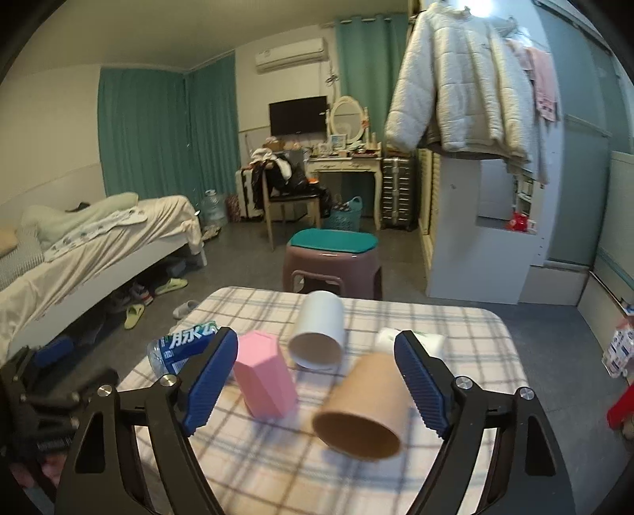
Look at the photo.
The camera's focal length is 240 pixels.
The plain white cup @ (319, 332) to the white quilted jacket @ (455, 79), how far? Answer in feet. around 3.3 ft
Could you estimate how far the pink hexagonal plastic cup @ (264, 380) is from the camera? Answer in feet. around 0.7 ft
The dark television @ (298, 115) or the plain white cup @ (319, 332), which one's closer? the plain white cup
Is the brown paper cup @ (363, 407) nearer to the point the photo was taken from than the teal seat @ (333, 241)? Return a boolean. true
